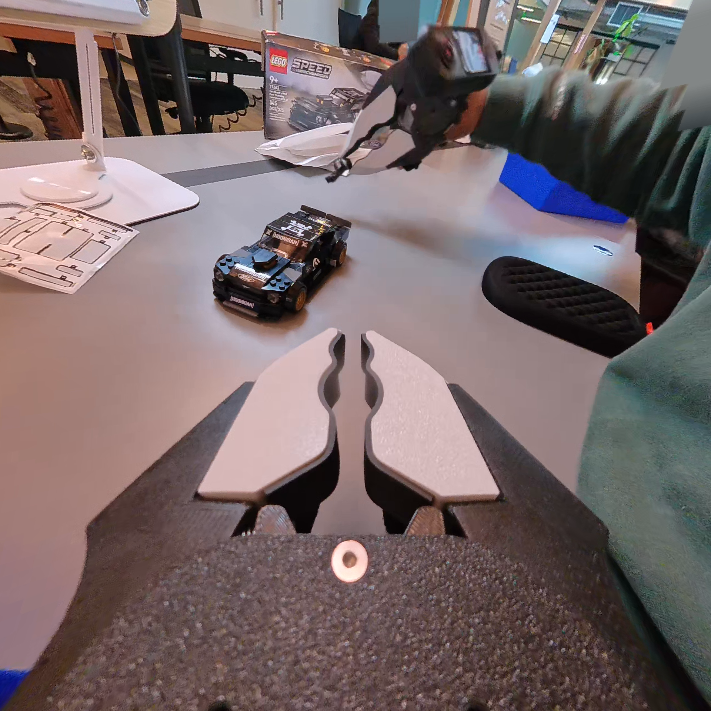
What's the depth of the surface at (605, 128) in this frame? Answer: 33.3 cm
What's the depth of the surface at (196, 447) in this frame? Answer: 7.2 cm
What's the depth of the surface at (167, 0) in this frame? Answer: 30.4 cm
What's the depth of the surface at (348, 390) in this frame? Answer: 22.4 cm
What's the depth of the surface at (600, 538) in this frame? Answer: 15.2 cm
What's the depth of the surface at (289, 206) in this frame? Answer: 41.6 cm
